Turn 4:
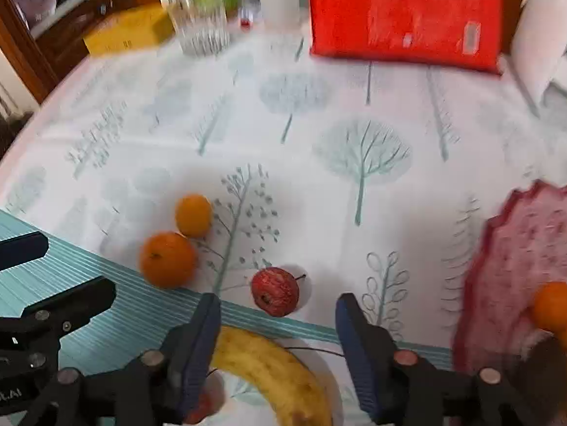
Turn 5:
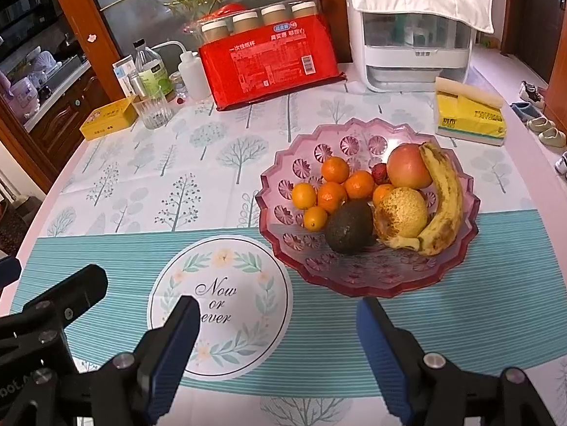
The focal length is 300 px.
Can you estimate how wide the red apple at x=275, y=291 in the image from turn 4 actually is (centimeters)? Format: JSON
{"value_cm": 3.6}

